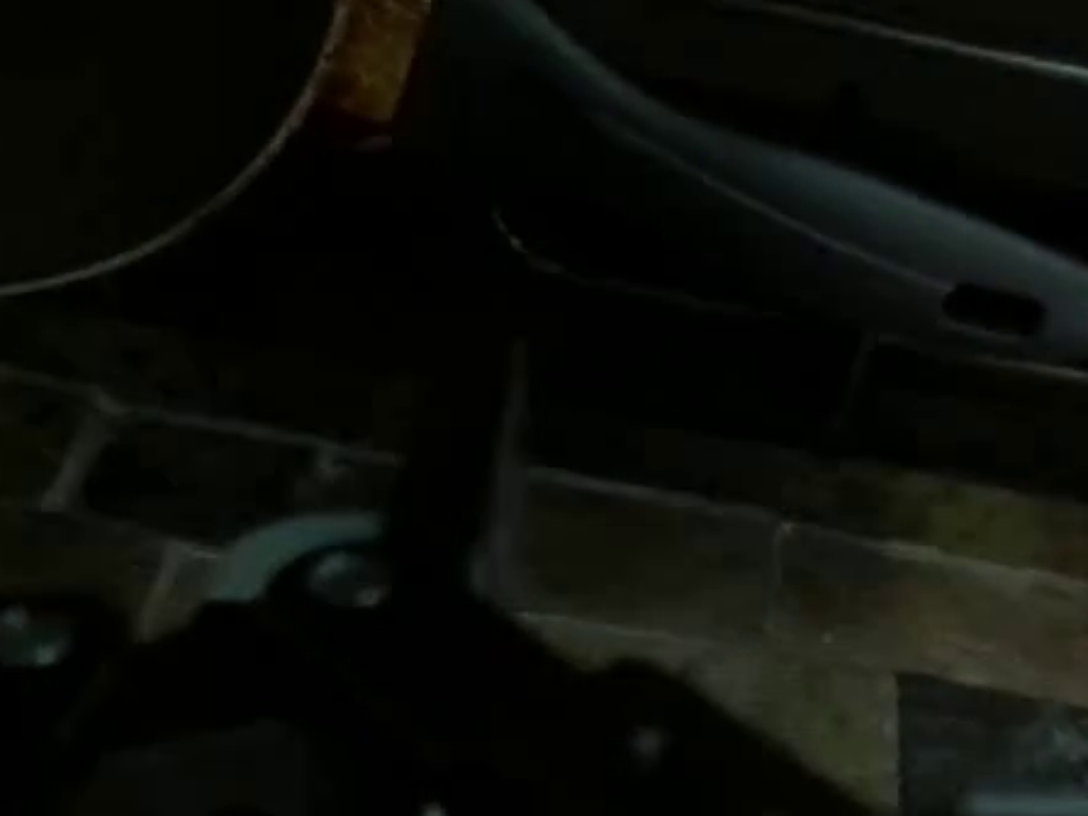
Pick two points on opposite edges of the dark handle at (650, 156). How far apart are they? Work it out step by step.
True size ≈ 13.4 cm
Edges: (419, 39), (1051, 359)
Size in pixels = √((1051 − 419)² + (359 − 39)²) = 708 px
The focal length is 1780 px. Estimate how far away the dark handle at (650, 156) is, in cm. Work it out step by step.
Depth = focal length × true size ÷ size in pixels = 1780 × 13.4 ÷ 708 = 33.7 cm
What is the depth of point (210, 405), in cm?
51.3
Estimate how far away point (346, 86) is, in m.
0.33
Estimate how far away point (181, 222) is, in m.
0.34
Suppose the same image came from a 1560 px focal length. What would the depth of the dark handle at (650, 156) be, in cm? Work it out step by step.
Depth = focal length × true size ÷ size in pixels = 1560 × 13.4 ÷ 708 = 29.5 cm
